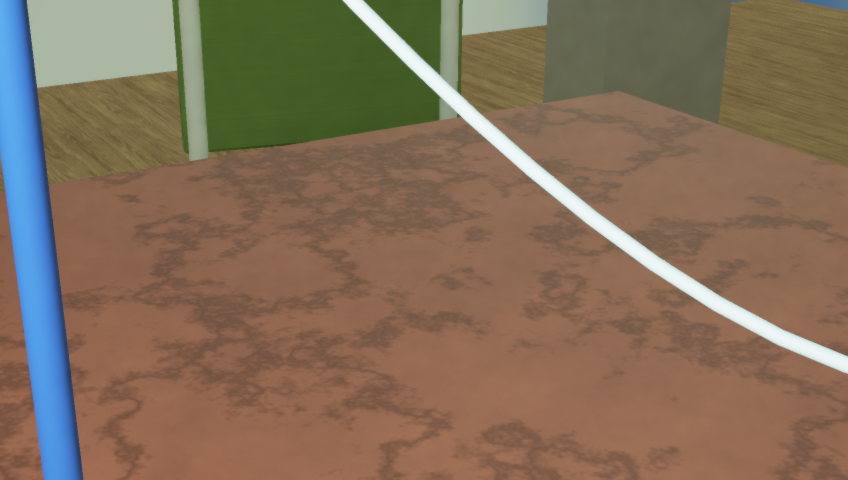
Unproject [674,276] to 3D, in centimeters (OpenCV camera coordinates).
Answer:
(5.6, 0.8, 26.1)

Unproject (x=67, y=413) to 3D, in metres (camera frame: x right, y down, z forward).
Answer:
(-0.115, 0.056, 0.376)

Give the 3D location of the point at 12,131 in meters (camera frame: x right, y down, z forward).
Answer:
(-0.120, -0.032, 0.338)

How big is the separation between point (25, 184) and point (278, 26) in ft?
4.395

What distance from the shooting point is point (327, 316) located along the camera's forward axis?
2.277 feet

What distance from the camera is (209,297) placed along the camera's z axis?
2.355ft

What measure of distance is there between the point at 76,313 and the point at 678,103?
5.396ft

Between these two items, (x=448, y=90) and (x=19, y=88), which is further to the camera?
(x=19, y=88)

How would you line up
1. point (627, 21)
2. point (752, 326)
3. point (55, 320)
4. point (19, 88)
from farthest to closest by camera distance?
point (627, 21)
point (55, 320)
point (19, 88)
point (752, 326)

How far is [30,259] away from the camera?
0.353 m

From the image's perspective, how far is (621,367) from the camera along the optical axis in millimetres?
637

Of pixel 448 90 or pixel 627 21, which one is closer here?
pixel 448 90

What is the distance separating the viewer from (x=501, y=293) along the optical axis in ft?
2.384

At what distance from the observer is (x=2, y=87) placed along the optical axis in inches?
13.11

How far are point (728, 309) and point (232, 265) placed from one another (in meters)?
0.543

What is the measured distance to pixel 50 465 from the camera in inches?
14.97

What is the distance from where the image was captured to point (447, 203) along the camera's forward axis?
0.878 meters

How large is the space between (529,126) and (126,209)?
39.0 cm

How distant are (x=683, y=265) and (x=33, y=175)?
515mm

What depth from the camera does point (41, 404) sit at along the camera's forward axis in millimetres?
372

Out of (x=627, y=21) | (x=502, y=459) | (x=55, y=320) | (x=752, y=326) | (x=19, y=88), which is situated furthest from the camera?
(x=627, y=21)

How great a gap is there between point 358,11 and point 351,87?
1453 mm
